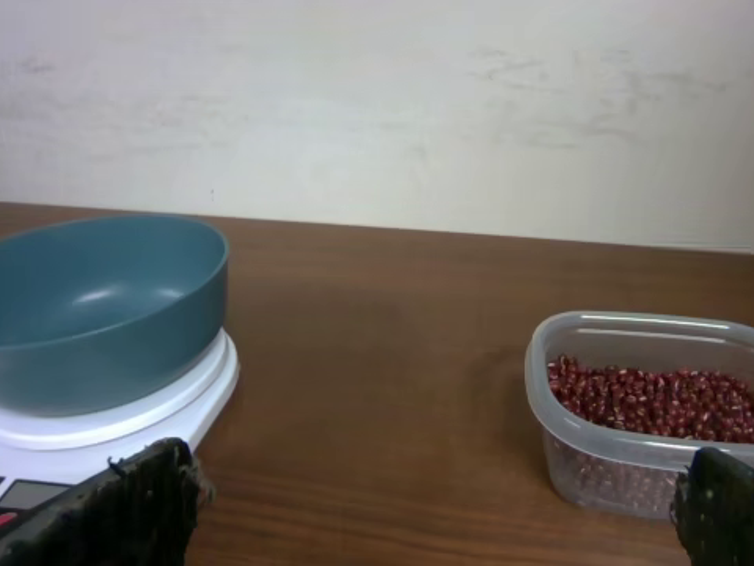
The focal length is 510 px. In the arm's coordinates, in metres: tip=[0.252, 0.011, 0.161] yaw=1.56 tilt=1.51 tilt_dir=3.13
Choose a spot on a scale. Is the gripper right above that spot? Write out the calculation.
Scale: pixel (21, 456)
Going straight down, the gripper lands: below the picture
Gap right in the picture ~ -0.236 m
Gap up in the picture ~ 0.133 m
Picture right, in the arm's axes = (cos(yaw), sin(yaw)) = (cos(1.56), sin(1.56)) = (0.011, 1.000)
Picture up, in the arm's axes = (-sin(yaw), cos(yaw)) = (-1.000, 0.011)
Move = gap right * picture right + gap up * picture up = -0.236 * (0.011, 1.000) + 0.133 * (-1.000, 0.011) = (-0.136, -0.235) m
Target = tip + move = (0.252, 0.011) + (-0.136, -0.235) = (0.116, -0.224) m
Length of the move = sqrt((-0.136)**2 + (-0.235)**2) = 0.272 m
Lined up (within 0.02 m)? 0.272 >= 0.02, so no
